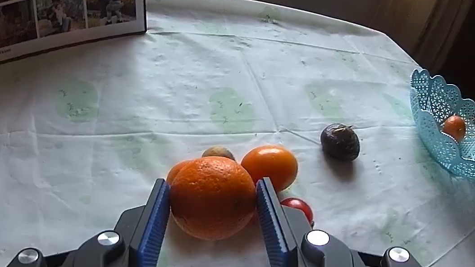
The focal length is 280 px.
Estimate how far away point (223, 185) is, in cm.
11.0
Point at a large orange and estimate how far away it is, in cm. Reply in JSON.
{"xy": [212, 190], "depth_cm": 10.9}
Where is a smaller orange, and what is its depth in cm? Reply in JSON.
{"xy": [274, 162], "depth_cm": 19.4}
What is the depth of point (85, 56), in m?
0.30
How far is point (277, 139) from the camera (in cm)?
25.5
